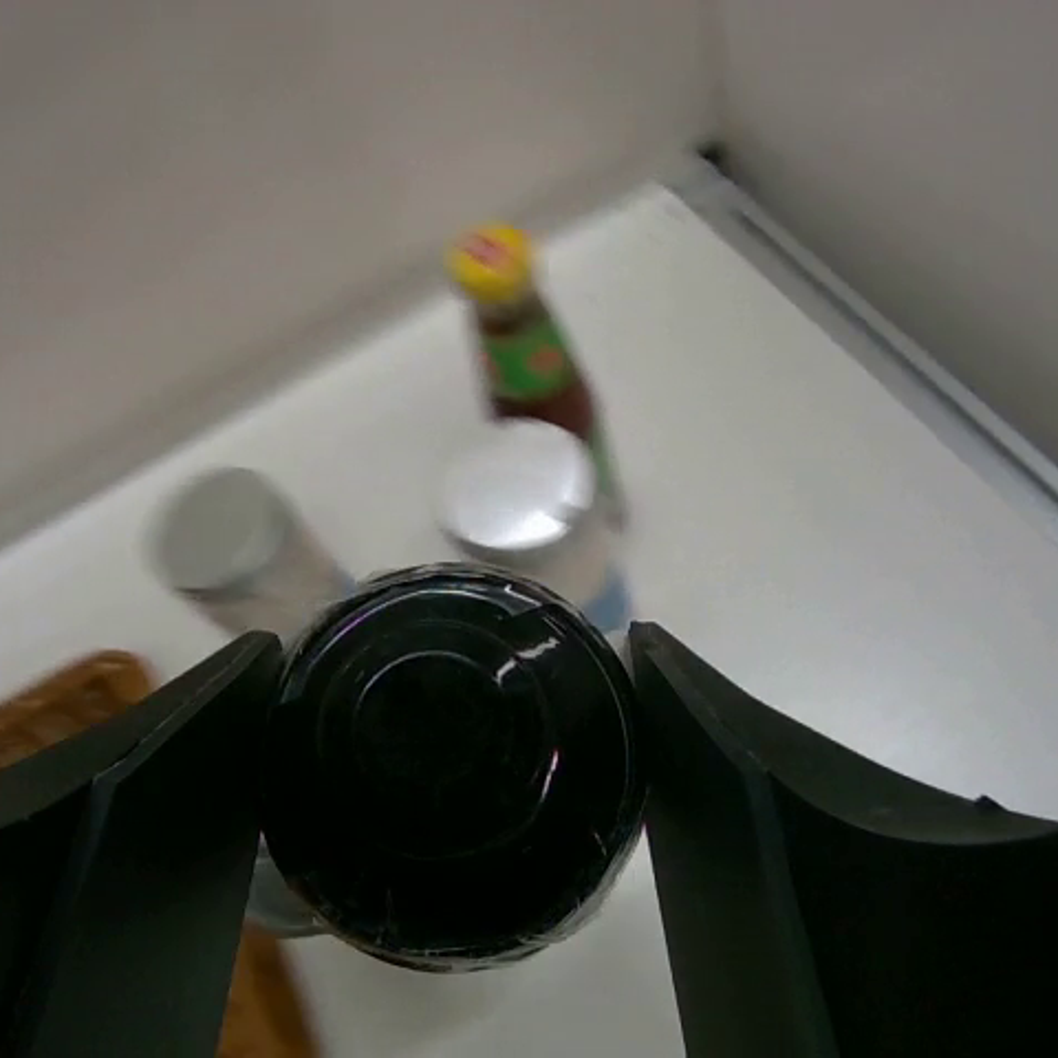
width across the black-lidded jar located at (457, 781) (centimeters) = 5
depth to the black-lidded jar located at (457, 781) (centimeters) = 12
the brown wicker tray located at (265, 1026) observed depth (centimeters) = 35
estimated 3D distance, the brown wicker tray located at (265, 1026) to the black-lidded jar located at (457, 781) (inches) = 11
